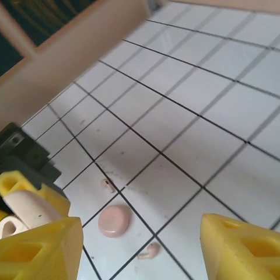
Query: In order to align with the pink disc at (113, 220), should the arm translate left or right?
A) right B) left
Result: B) left
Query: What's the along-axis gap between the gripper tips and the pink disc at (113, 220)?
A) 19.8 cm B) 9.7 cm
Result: A) 19.8 cm
